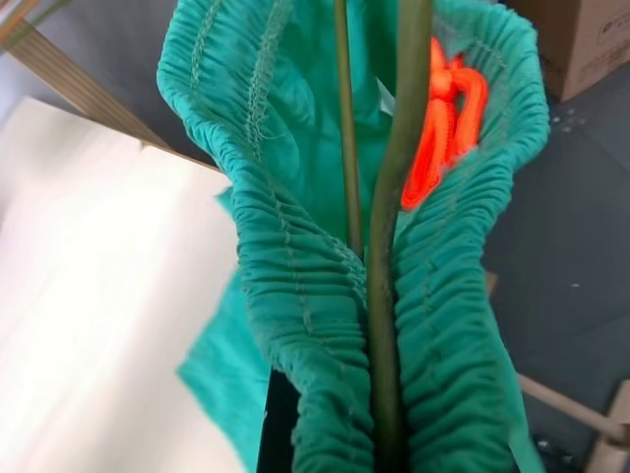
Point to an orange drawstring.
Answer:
[448,117]

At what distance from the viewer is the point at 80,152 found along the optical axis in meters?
0.496

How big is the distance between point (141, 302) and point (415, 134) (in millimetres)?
319

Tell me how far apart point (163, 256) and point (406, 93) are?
1.030ft

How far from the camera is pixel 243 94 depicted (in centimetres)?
12.8

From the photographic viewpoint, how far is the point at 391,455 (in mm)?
63

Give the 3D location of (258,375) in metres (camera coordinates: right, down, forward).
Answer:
(-0.034, 0.087, 0.242)

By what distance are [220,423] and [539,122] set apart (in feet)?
0.816

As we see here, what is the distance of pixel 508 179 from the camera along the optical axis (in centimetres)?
7.7

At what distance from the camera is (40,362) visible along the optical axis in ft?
1.170

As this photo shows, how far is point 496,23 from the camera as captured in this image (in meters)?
0.098

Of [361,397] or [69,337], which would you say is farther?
[69,337]

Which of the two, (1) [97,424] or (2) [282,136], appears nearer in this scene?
(2) [282,136]

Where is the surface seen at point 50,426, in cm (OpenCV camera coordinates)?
(-21.9, 15.7, 31.7)

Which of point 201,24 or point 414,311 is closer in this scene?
point 414,311

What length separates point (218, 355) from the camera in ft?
0.862

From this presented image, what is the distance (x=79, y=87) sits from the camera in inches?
20.55

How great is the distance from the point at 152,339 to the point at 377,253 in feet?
0.946
